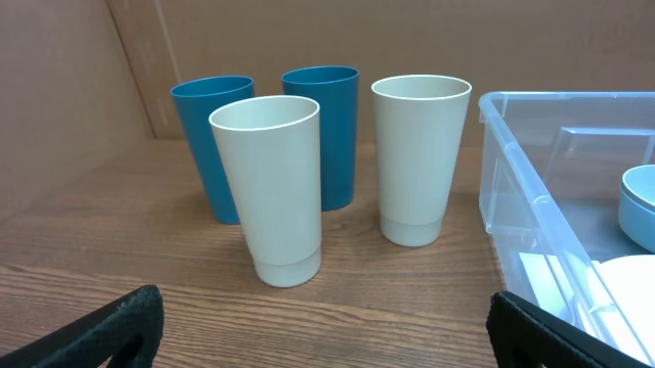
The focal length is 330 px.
What's the approach-axis offset to the blue cup at pixel <305, 85> from the fingertips? Answer in a sentence.
=> Along the tool axis, the blue cup at pixel <305, 85> sits beyond the tool tip by 28.7 centimeters.
What's the approach-axis offset to the container at pixel <567, 138> from the fingertips? Answer in a sentence.
=> Along the tool axis, the container at pixel <567, 138> sits beyond the tool tip by 29.1 centimeters.
alignment move for the blue cup at pixel <305, 85>? Answer in a sentence.
=> The gripper is lined up with the blue cup at pixel <305, 85> once it moves 2.4 centimeters left and 1.3 centimeters up.
Which way should I jog the tool to line it up with the container at pixel <567, 138>, left or right? Answer in a sentence.
=> To reach the container at pixel <567, 138>, the hand has to go right.
